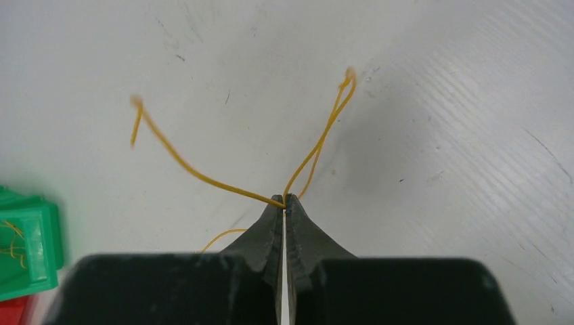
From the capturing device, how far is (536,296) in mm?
214

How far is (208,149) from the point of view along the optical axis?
305 mm

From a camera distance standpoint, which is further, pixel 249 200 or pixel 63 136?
pixel 63 136

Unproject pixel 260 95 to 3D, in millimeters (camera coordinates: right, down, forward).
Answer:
(-20, -60, 272)

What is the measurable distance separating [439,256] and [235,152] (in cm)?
20.5

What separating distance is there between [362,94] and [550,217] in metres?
0.161

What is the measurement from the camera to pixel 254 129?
0.281 metres

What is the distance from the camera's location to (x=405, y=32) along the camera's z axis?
21.8 cm

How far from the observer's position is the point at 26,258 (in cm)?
40.7

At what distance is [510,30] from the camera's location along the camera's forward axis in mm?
194

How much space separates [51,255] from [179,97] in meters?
0.300

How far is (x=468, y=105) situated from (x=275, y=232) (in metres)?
0.191

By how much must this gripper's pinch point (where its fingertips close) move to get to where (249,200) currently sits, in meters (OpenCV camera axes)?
(-0.032, 0.022, 0.146)

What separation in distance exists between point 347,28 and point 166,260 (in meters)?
0.242

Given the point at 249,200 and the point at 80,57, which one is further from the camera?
the point at 80,57

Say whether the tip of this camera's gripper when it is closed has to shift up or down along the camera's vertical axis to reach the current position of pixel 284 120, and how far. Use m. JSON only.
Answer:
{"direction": "up", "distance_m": 0.055}

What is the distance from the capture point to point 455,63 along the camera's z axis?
209 millimetres

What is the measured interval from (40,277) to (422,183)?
494 mm

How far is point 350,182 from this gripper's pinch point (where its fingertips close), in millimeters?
120

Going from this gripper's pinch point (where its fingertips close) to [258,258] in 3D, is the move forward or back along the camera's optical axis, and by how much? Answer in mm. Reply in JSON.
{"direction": "back", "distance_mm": 78}

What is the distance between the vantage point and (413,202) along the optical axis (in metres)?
0.236

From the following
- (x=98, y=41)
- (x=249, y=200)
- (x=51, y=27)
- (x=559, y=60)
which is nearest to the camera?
(x=559, y=60)

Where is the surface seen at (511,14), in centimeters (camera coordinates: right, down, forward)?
(15.4, -9.7, 19.2)

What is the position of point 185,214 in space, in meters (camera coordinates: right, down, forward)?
(-0.110, 0.062, 0.330)

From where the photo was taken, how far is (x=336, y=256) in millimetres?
76

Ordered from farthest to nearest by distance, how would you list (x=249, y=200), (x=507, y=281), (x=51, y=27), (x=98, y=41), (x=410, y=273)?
1. (x=51, y=27)
2. (x=98, y=41)
3. (x=249, y=200)
4. (x=507, y=281)
5. (x=410, y=273)
